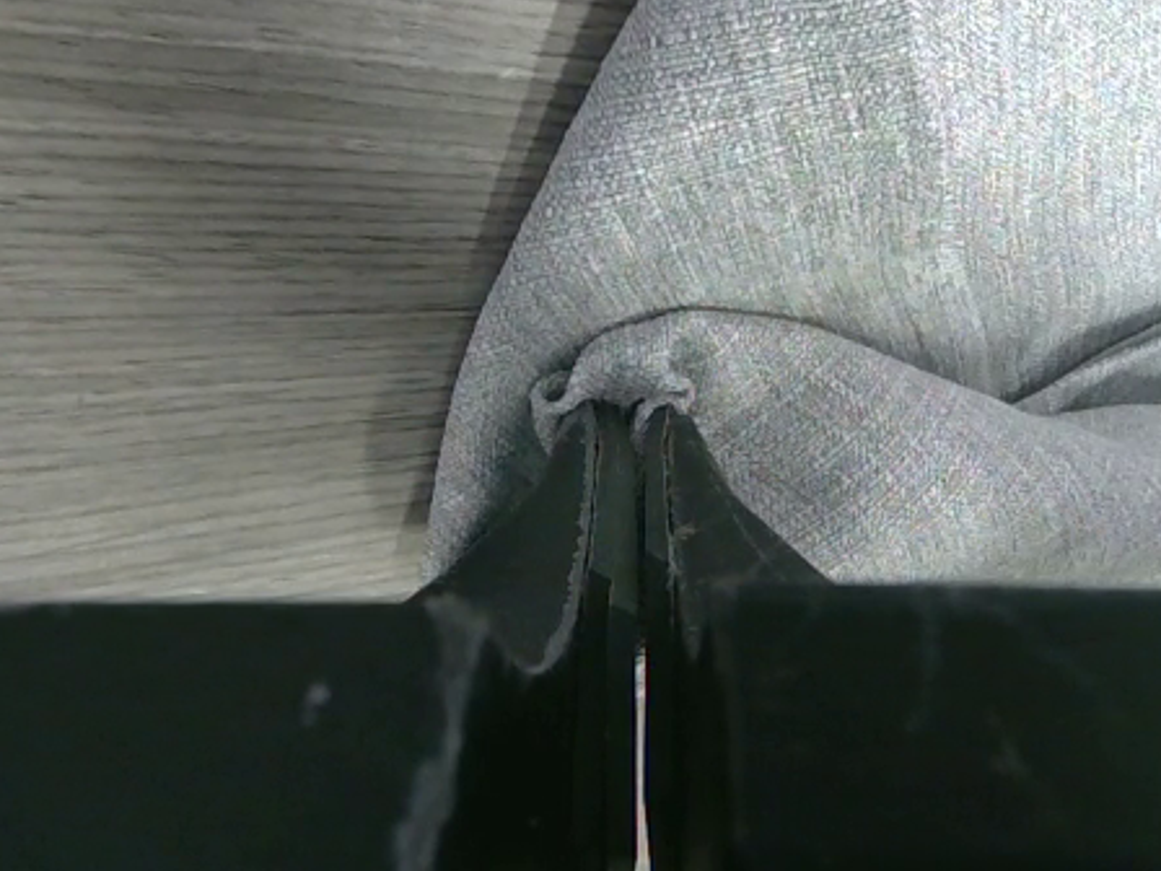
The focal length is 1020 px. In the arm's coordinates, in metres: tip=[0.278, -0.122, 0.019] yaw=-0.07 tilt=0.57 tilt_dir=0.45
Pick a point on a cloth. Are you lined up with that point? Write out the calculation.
Cloth: pixel (1032, 112)
Where the gripper would land: (613, 398)
Gap right in the image ≈ 0.076 m
Gap up in the image ≈ 0.031 m
Image right, in the arm's axes = (cos(yaw), sin(yaw)) = (cos(-0.07), sin(-0.07)) = (0.998, -0.070)
Image up, in the arm's axes = (-sin(yaw), cos(yaw)) = (0.070, 0.998)
Move = gap right * image right + gap up * image up = 0.076 * (0.998, -0.070) + 0.031 * (0.070, 0.998) = (0.078, 0.026) m
New position = tip + move = (0.278, -0.122) + (0.078, 0.026) = (0.356, -0.096) m
Distance to move = sqrt(0.078^2 + 0.026^2) = 0.082 m
Lined up (within 0.02 m)? 0.082 >= 0.02, so no
